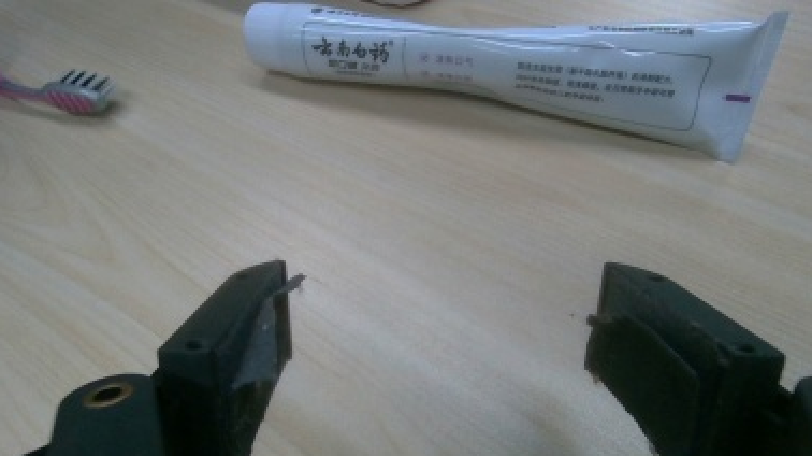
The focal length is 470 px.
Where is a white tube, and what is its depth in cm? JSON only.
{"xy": [660, 80], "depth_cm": 15.7}
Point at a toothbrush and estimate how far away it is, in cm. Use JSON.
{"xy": [78, 93], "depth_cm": 20.4}
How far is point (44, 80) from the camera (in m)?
0.23
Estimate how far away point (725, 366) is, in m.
0.06
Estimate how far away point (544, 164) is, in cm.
17.4
